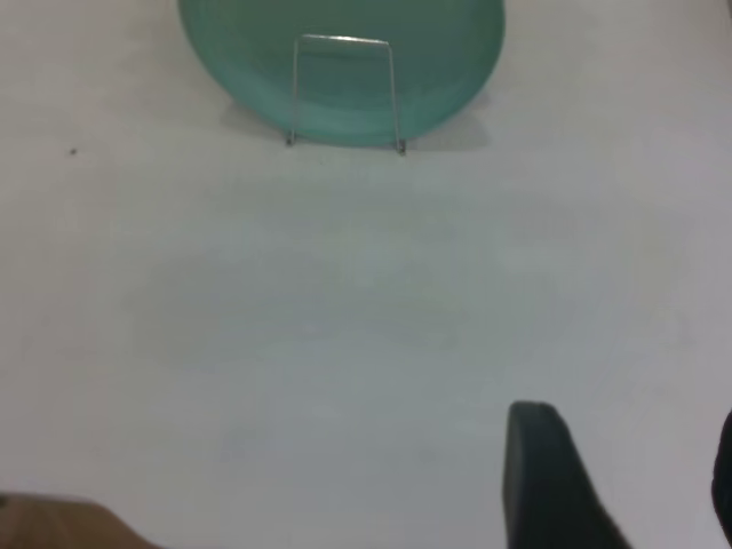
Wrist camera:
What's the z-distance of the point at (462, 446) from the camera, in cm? 42.2cm
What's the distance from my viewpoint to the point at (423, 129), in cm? 50.8cm
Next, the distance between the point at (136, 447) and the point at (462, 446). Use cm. 19.6cm
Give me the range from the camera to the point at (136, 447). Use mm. 419mm
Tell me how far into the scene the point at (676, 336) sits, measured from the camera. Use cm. 45.7cm
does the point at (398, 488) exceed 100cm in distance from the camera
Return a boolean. false
